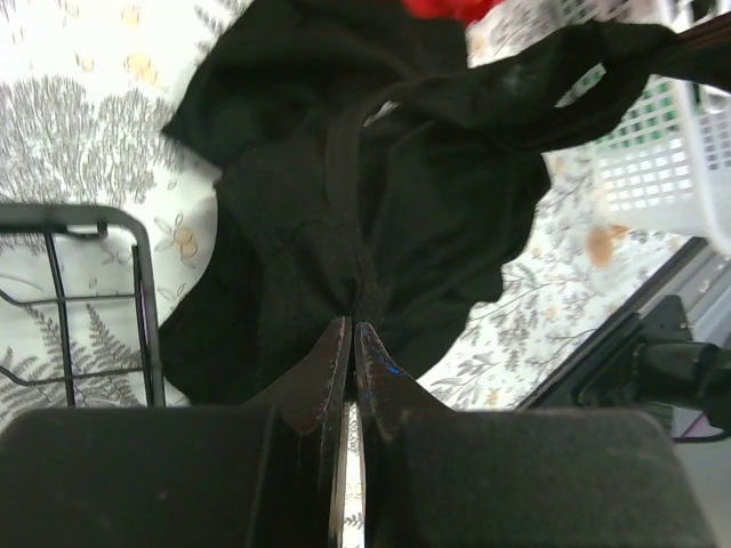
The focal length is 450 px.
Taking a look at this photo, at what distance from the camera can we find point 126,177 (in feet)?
0.77

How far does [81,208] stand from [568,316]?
0.38 m

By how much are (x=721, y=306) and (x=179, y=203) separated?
2.039 feet

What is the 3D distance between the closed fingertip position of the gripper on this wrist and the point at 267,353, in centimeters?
5.4

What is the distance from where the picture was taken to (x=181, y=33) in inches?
9.85

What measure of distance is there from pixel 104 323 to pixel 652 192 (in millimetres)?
403

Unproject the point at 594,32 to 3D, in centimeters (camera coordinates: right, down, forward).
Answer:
(12.0, -12.4, 22.3)

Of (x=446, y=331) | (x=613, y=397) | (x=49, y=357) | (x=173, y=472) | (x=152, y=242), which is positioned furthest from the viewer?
(x=613, y=397)

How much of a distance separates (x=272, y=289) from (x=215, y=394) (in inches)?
3.09

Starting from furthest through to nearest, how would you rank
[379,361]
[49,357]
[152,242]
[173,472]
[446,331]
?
[446,331], [152,242], [49,357], [379,361], [173,472]

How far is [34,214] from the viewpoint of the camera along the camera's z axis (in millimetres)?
166

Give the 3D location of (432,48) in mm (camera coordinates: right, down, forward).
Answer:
(51, -153, 296)

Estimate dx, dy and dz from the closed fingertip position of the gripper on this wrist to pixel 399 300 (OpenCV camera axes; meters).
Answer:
(0.026, -0.005, 0.113)

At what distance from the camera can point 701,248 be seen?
0.53 m

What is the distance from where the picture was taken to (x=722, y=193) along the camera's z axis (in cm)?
47.6

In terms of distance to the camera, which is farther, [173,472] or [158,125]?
[158,125]

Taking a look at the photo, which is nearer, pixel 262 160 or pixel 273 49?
pixel 262 160

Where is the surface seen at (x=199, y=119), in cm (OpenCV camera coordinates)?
(-8.2, -8.3, 23.3)

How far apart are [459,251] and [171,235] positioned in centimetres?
17.3

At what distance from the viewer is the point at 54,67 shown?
221mm

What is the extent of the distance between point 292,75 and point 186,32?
65 mm

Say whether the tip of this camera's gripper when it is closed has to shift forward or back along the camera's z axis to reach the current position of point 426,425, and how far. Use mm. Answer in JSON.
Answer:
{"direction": "back", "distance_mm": 111}

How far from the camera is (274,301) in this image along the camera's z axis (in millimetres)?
193

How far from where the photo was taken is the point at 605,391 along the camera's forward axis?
0.41 m

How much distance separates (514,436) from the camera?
0.03 meters

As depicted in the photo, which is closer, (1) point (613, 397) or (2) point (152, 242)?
(2) point (152, 242)

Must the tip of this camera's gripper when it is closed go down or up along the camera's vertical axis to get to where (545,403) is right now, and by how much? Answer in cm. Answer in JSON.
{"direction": "down", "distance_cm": 8.9}
